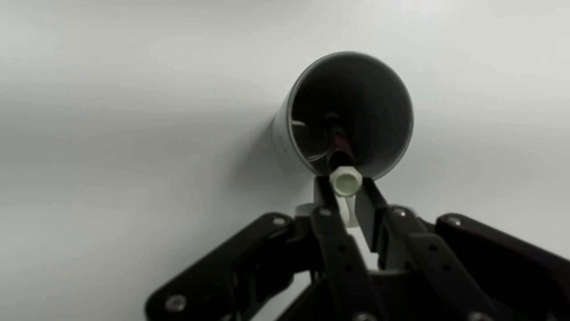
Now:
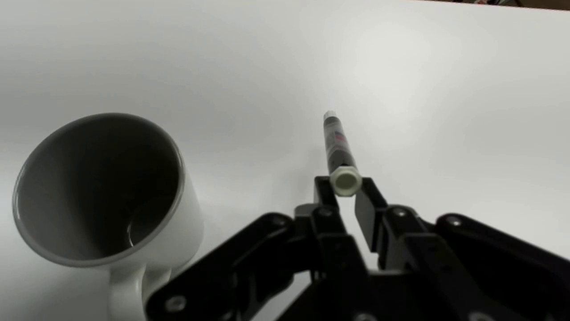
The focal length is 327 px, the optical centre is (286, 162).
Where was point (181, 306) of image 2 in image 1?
on the gripper
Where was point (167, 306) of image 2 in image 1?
on the gripper
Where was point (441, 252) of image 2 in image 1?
on the gripper
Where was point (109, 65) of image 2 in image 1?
out of view
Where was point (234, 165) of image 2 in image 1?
hidden
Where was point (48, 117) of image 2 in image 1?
[176, 15]
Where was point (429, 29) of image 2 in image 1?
out of view
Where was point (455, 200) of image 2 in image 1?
[537, 104]
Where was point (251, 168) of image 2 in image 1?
hidden
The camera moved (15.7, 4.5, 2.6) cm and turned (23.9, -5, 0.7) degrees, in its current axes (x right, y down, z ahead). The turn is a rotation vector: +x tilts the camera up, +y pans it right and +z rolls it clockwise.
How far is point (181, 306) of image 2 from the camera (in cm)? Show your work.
Same point in image 1: it moves with the camera, so can't triangulate
Estimated depth ≈ 8.2 cm
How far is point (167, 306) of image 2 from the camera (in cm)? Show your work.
Same point in image 1: it moves with the camera, so can't triangulate
Estimated depth ≈ 8.1 cm
